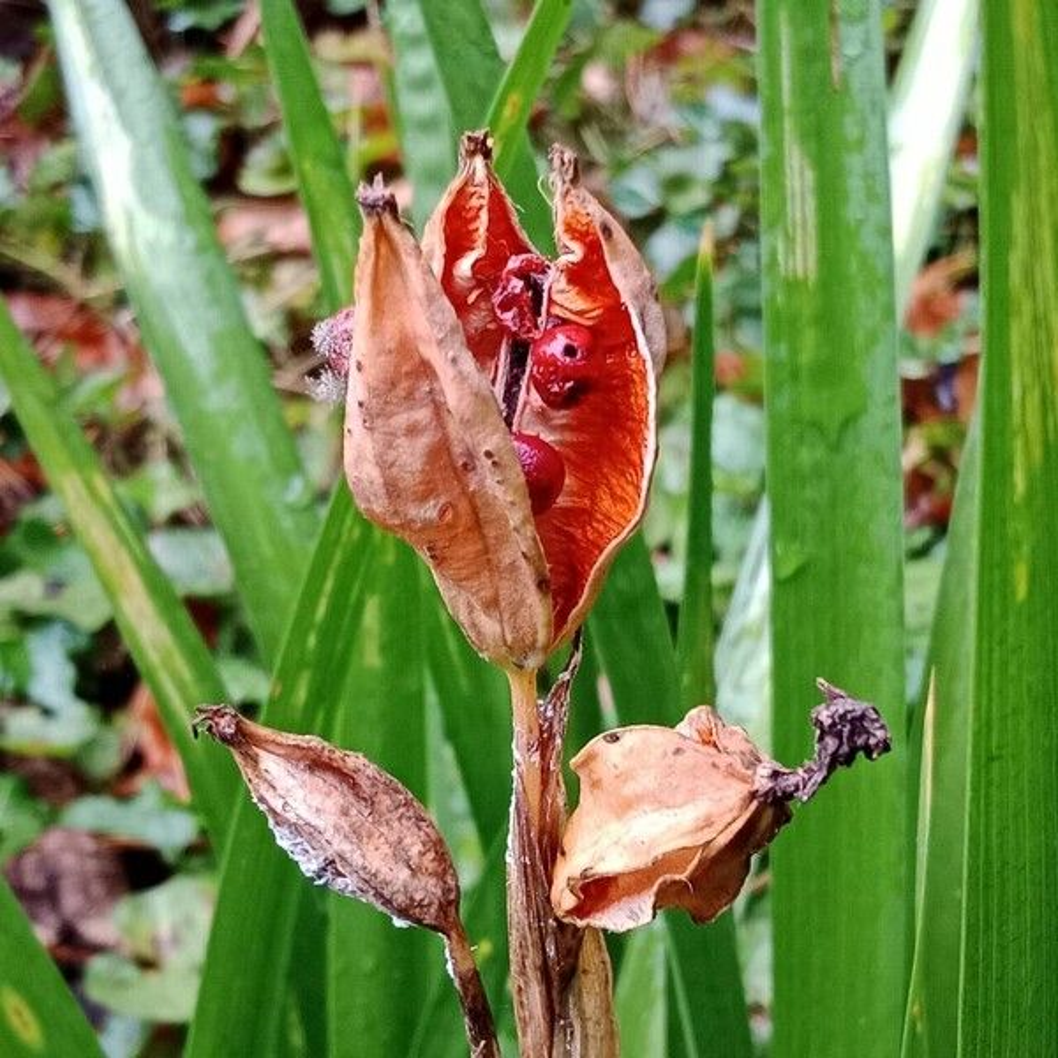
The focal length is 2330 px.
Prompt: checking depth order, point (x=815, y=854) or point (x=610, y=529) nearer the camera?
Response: point (x=610, y=529)

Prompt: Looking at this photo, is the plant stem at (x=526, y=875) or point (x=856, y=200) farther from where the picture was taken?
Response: point (x=856, y=200)

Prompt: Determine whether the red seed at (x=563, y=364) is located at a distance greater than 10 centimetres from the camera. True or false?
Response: True

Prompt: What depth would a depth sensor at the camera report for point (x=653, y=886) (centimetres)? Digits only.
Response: 24.2

